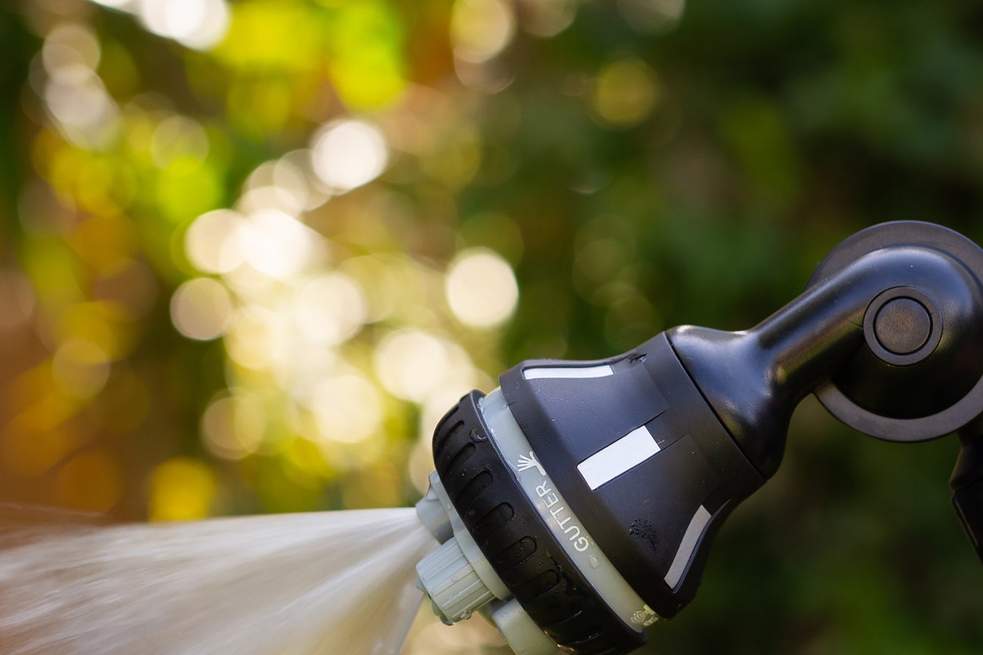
the round pivot cap at (923, 335) observed depth: 464 mm
camera depth of the gray plastic spray tip at (471, 580): 479 mm
the garden hose spray nozzle at (691, 438) z distance from camera: 469 mm
